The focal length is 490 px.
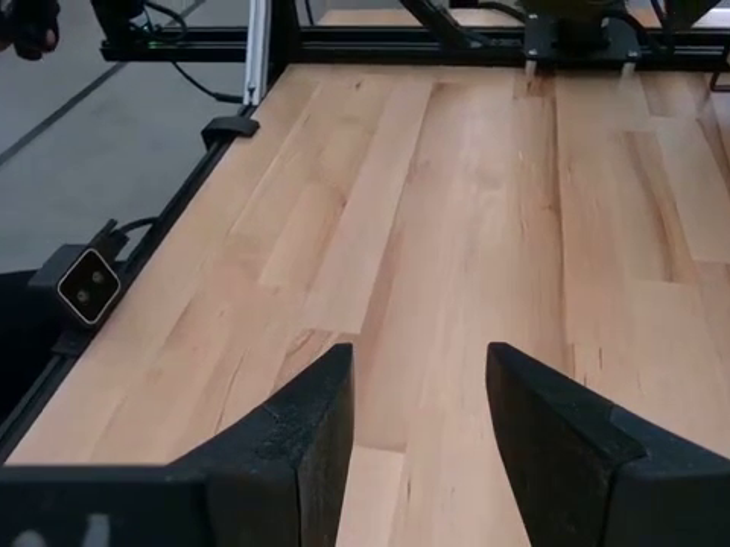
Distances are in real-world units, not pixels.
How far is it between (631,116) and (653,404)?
0.335 meters

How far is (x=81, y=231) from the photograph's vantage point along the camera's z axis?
1750mm

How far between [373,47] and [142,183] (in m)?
1.557

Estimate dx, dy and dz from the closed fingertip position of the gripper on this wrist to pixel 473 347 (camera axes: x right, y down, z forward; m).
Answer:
(0.060, 0.031, 0.221)

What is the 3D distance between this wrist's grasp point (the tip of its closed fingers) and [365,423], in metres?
0.205

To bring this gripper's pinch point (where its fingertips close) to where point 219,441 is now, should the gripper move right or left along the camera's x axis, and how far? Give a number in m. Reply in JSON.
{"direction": "left", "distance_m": 0.032}

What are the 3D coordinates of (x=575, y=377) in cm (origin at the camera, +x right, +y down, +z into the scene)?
(13.3, 6.6, 30.6)

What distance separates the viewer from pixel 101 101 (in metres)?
2.415

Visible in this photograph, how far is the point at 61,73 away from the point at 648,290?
3135 mm

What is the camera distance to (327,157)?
49.8 cm

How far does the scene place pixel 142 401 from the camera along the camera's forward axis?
12.80 inches

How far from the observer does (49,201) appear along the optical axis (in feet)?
6.221

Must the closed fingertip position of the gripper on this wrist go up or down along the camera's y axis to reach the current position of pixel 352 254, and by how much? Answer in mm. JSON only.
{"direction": "up", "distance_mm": 34}

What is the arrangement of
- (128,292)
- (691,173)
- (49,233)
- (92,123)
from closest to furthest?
(128,292) < (691,173) < (49,233) < (92,123)

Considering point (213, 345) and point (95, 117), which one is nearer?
point (213, 345)

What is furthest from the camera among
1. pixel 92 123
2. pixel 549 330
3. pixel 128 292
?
pixel 92 123

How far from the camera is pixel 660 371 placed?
0.995 feet

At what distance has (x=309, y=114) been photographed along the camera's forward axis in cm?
56.0

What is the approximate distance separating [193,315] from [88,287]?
75mm

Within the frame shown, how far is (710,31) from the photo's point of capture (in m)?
0.544

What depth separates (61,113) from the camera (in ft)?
7.727

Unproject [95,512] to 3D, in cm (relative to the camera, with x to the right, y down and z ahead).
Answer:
(-1.9, 1.7, 3.5)

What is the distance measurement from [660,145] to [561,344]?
26.7 centimetres

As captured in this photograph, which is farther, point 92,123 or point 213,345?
point 92,123

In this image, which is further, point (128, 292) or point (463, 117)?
point (463, 117)

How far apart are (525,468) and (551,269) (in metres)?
0.309

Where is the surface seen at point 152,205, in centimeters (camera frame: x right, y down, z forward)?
(-77.5, -24.7, 182.2)
